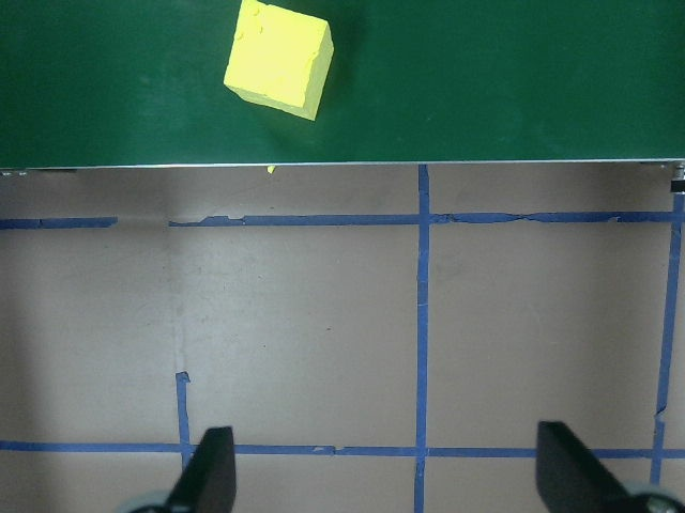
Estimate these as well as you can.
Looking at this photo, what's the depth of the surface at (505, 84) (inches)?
Looks like 15.3 inches.
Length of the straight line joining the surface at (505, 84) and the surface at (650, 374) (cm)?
About 32.6 centimetres apart.
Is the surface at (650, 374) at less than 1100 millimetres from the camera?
Yes.
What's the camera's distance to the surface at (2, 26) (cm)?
The surface at (2, 26) sits about 40.0 centimetres away.
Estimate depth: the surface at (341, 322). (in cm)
49.9 centimetres, roughly.
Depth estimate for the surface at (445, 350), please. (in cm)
Roughly 49.8 centimetres.
